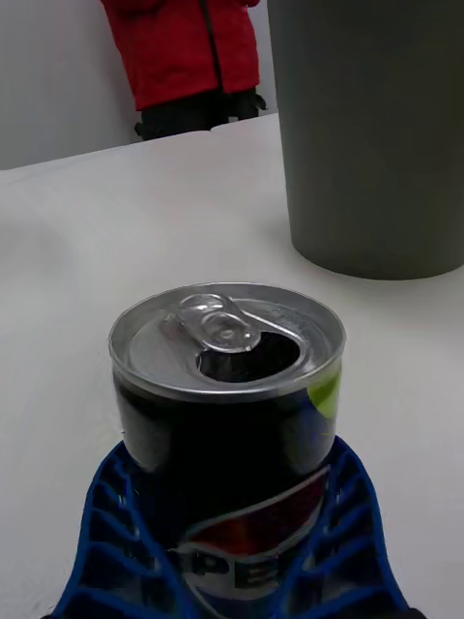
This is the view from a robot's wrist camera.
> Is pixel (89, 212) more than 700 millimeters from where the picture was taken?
no
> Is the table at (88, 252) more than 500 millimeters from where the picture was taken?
no
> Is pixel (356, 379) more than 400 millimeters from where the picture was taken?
no
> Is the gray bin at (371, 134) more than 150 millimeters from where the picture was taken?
yes
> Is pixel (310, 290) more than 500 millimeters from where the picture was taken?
no
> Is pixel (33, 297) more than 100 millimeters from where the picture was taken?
yes
